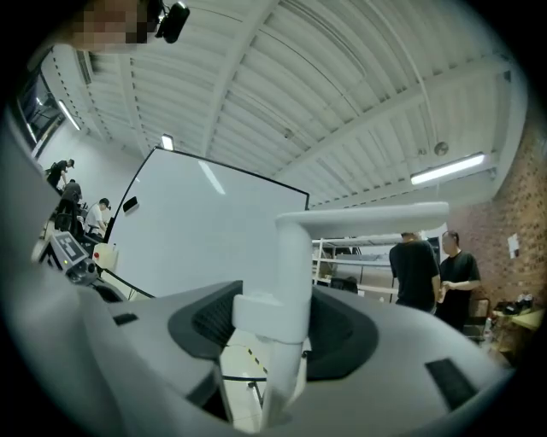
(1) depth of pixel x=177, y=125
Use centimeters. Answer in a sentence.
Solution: The distance between the lens and pixel x=177, y=125 is 174.7 cm.
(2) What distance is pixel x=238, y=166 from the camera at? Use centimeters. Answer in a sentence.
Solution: The range from the camera to pixel x=238, y=166 is 269.4 cm.
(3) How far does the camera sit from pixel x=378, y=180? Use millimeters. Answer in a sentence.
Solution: Pixel x=378, y=180 appears at a camera distance of 2006 mm.
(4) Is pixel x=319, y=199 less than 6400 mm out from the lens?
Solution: yes
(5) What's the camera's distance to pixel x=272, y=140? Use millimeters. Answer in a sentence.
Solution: From the lens, pixel x=272, y=140 is about 1869 mm away.
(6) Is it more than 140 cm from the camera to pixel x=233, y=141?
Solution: yes
